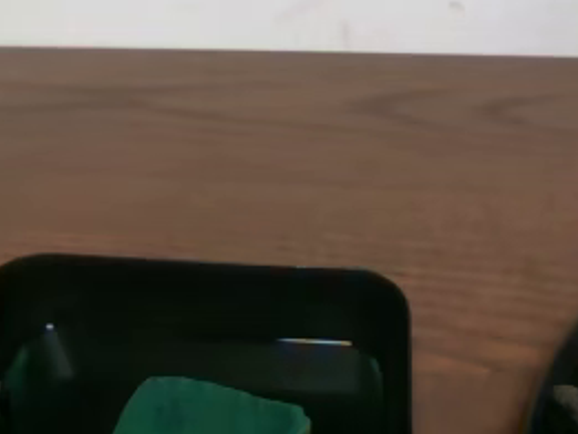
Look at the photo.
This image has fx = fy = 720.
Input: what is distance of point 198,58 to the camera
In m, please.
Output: 0.613 m
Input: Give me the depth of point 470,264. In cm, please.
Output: 37.9 cm
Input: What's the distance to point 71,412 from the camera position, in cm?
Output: 30.8 cm
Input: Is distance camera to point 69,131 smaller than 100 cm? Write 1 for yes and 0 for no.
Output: 1
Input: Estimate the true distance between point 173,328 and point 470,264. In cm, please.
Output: 15.6 cm
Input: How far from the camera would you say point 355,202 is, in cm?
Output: 42.9 cm
